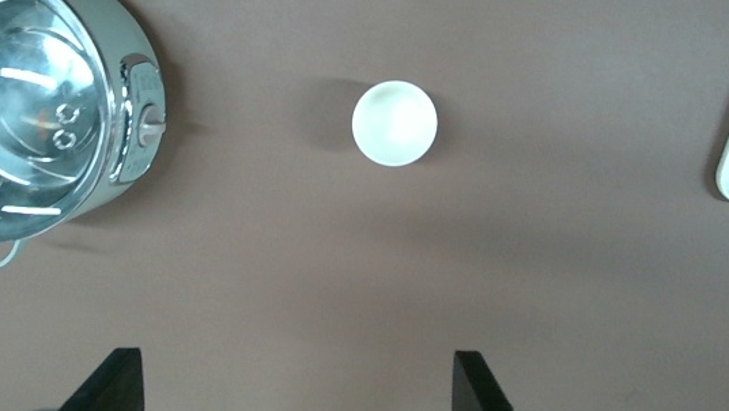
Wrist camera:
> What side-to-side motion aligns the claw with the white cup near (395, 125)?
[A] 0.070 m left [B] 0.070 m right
[B]
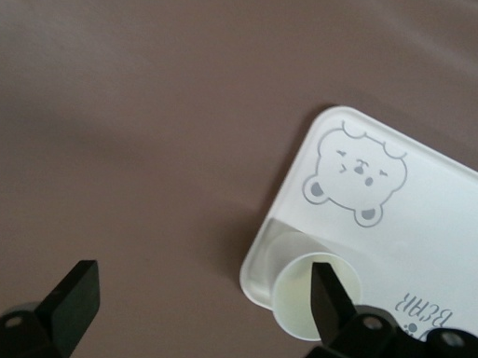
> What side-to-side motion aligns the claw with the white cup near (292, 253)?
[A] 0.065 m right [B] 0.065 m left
[A]
